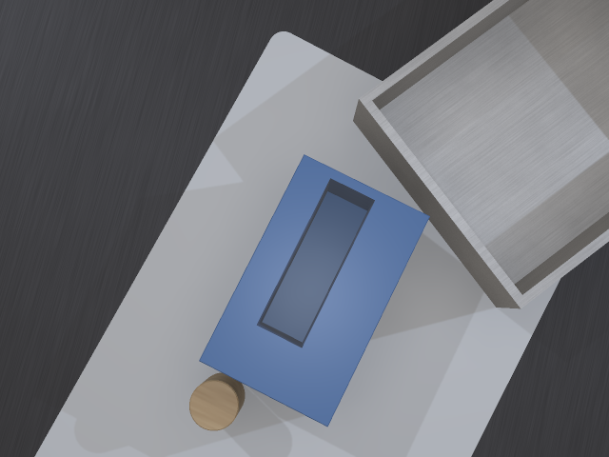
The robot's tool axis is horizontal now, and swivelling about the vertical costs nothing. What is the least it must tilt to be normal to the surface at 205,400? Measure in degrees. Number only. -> 90
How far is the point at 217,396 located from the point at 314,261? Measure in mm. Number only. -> 99
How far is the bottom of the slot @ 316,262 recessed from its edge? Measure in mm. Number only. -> 46
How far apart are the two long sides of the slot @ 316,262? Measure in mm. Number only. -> 27
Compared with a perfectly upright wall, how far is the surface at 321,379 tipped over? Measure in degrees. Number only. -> 90
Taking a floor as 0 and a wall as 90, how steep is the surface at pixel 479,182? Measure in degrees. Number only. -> 0
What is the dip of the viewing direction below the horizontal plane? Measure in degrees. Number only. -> 84
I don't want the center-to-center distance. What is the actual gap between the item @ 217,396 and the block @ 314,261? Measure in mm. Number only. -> 6
